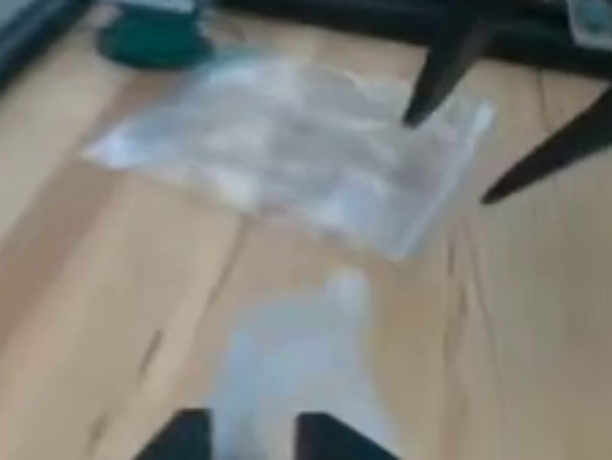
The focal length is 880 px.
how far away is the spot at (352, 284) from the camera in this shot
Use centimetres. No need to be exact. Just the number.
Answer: 35
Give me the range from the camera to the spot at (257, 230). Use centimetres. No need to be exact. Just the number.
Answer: 37
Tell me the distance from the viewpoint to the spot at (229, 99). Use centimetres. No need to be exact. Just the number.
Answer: 46
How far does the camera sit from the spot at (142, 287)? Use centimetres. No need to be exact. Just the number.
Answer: 33
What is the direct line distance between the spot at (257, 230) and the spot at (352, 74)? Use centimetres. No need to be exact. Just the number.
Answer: 17
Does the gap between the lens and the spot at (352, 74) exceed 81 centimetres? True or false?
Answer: False.
